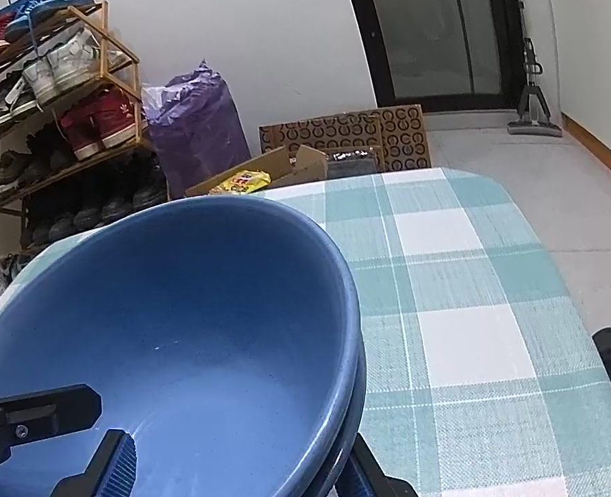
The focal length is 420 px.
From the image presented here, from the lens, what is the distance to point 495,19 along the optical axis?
1.559 metres

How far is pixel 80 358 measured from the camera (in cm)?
18.2

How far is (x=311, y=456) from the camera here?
0.274 ft

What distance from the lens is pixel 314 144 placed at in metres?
1.233

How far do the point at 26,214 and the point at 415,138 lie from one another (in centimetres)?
136.8

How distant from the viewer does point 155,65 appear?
115.2cm

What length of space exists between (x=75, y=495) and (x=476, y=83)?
81.99 inches

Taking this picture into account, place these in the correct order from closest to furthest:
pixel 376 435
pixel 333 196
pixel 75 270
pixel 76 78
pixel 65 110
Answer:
1. pixel 75 270
2. pixel 376 435
3. pixel 333 196
4. pixel 76 78
5. pixel 65 110

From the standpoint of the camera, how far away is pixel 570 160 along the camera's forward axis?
1.474 m

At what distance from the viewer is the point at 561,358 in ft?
0.832

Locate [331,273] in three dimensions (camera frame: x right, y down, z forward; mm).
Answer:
(8, 8, 135)

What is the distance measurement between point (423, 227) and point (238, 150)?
0.858m

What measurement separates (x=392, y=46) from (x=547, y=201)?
942mm

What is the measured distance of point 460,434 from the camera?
0.225 m

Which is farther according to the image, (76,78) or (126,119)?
(126,119)

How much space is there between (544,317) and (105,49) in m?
1.163

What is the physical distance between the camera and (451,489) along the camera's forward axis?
196 mm

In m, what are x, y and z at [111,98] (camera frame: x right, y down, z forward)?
(-0.501, -0.435, 1.014)

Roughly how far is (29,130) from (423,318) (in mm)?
1415

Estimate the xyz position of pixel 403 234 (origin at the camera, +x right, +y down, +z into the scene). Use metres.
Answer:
(0.098, -0.017, 0.413)

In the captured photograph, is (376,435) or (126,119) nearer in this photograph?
(376,435)

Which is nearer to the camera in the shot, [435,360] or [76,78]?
[435,360]

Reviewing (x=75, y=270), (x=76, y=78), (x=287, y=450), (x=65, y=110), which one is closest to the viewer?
(x=287, y=450)
